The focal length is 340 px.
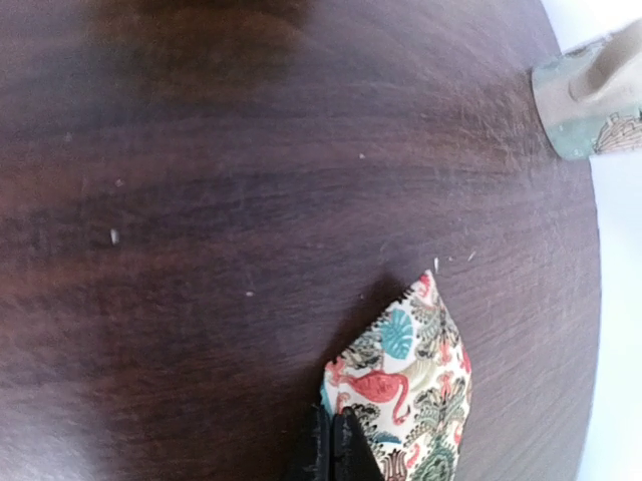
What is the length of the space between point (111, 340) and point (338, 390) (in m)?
0.062

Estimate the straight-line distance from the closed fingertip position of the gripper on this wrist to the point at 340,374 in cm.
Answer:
1.6

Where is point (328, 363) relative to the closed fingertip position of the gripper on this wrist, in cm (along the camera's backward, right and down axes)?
(-0.5, -0.1, -1.7)

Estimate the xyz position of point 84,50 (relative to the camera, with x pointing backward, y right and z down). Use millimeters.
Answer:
(-66, -65, -50)

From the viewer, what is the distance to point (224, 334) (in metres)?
0.083

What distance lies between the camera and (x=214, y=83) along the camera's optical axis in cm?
8.5

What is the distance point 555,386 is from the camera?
18.9cm

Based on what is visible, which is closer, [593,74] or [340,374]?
[340,374]

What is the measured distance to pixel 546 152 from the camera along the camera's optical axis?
0.621 ft

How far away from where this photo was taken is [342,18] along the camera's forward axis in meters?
0.109

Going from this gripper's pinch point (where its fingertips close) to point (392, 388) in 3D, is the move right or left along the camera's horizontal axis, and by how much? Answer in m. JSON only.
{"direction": "right", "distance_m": 0.017}

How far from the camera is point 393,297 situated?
112 mm

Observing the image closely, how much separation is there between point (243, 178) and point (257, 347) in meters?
0.046

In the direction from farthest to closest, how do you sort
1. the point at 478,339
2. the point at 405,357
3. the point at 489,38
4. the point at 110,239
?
the point at 489,38 > the point at 478,339 > the point at 405,357 > the point at 110,239

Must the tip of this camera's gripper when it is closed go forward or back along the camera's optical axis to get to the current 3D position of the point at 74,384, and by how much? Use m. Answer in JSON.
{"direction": "back", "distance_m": 0.030}

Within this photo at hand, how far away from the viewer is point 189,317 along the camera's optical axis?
7.9 centimetres

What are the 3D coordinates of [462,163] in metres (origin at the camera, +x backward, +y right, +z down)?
(-0.137, 0.059, -0.032)

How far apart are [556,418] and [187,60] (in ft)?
1.011

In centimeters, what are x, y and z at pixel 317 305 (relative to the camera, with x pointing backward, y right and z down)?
(-9.8, -0.2, 1.9)

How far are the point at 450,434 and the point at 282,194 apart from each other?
9.6cm

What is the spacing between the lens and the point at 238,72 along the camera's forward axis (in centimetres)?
8.8

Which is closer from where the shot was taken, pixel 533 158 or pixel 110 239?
pixel 110 239

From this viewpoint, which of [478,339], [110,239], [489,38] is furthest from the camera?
[489,38]

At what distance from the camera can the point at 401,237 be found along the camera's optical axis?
0.116 meters

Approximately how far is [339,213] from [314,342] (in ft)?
0.128

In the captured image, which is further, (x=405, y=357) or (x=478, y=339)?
(x=478, y=339)
